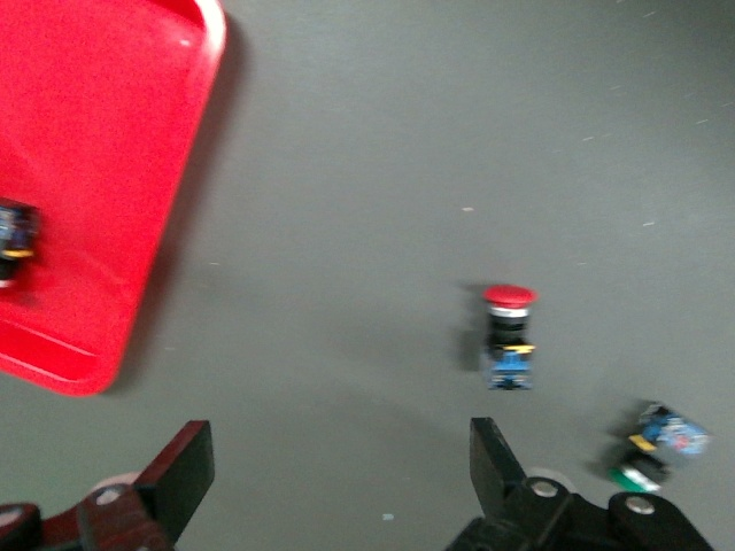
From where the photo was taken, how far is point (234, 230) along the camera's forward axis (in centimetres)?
36.0

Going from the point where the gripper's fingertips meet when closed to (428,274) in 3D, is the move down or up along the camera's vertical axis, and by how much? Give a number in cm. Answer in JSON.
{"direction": "up", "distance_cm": 6.7}

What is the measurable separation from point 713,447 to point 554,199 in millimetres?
266

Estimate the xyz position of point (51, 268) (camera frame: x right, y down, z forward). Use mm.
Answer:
(-268, -10, 370)

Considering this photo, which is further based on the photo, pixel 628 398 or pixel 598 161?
pixel 628 398

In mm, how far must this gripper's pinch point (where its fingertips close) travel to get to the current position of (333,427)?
243

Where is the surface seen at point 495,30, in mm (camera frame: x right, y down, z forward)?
(91, -183, 322)

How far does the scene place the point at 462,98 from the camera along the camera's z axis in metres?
0.333

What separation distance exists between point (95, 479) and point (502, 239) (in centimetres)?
42.9

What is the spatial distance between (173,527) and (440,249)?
27.7cm

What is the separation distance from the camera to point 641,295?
361mm

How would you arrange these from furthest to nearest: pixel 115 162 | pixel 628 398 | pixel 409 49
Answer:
pixel 628 398 → pixel 115 162 → pixel 409 49

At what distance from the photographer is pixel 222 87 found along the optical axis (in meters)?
0.336

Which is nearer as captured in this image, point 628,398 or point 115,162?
point 115,162

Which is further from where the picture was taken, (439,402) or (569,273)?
(439,402)

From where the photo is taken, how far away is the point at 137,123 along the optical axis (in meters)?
0.342

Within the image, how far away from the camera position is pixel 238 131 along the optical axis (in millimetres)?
342

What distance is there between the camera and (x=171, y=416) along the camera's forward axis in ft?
1.307

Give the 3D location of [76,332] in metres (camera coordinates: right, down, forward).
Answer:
(-0.255, 0.045, 0.381)

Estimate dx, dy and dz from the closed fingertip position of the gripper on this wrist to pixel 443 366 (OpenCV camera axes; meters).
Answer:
(0.072, 0.011, 0.215)

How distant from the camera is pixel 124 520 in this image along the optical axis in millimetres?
95

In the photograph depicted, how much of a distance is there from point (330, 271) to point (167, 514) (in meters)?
0.258

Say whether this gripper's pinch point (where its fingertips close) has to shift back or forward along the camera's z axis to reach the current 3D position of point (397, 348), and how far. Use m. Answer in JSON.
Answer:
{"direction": "forward", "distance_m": 0.213}

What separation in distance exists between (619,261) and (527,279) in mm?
74

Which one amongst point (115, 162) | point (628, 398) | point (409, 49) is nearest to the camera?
point (409, 49)

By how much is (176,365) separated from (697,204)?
1.468ft

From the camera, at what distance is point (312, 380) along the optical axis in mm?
387
